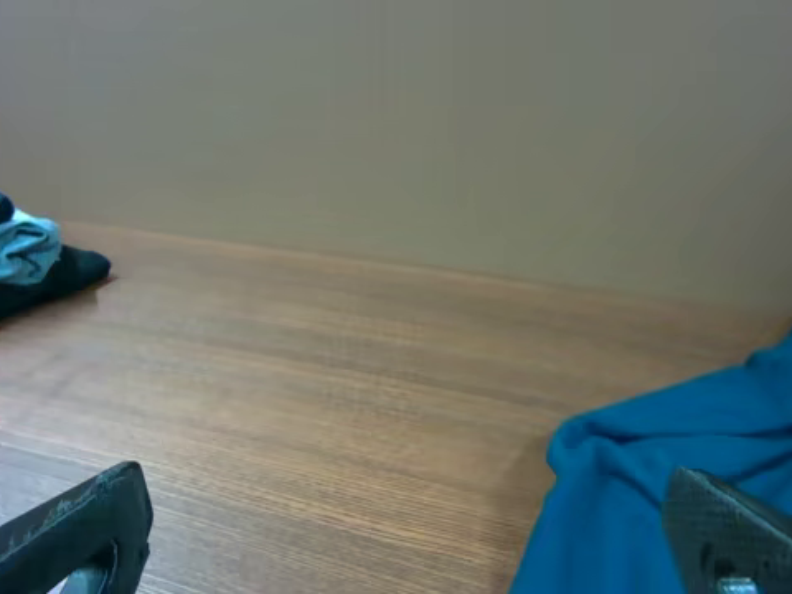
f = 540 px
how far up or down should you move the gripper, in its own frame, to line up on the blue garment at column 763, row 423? Down by 163 millimetres
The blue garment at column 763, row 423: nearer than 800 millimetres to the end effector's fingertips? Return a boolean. True
